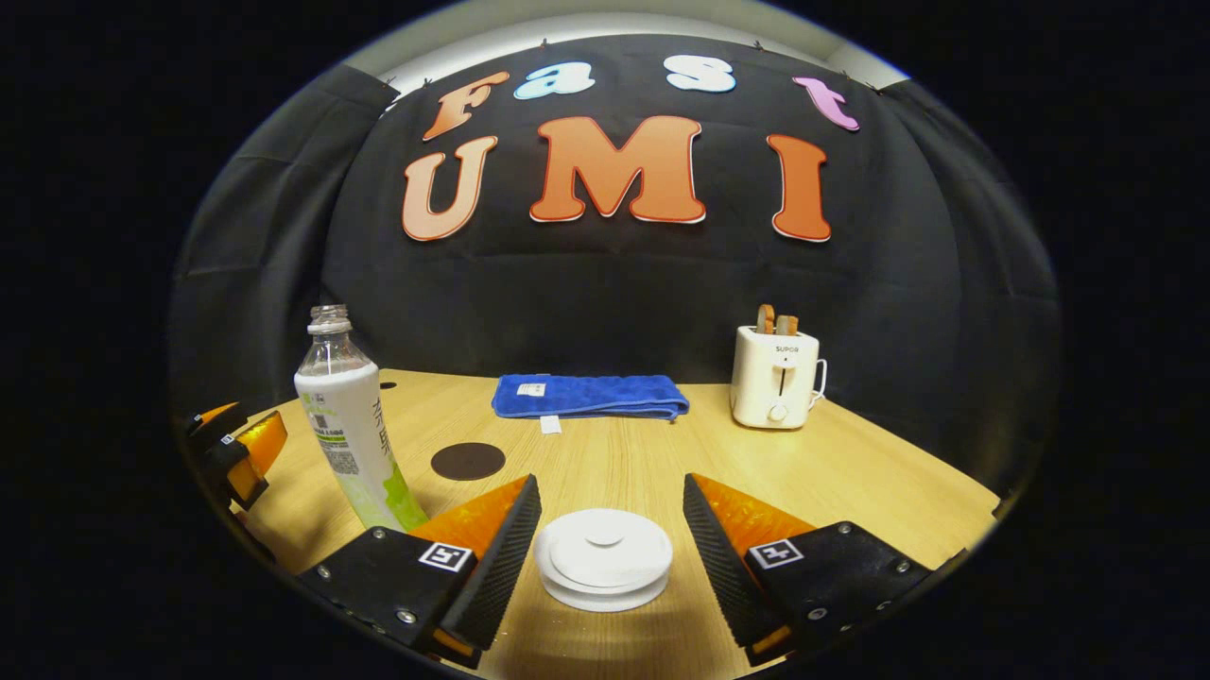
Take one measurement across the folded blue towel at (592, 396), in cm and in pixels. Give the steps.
Physical size ≈ 36.0 cm
Opposite edges: (494, 395), (684, 397)
Apparent size = √((684 - 494)² + (397 - 395)²) = 190 px
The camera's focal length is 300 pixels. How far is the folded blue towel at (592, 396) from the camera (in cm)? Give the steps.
Depth = focal length × physical size / apparent size = 300 × 36.0 / 190 = 56.8 cm
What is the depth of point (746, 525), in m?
0.09
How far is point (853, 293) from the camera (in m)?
0.63
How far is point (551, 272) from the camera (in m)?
0.66
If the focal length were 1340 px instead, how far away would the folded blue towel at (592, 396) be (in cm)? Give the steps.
Depth = focal length × physical size / apparent size = 1340 × 36.0 / 190 = 253.9 cm
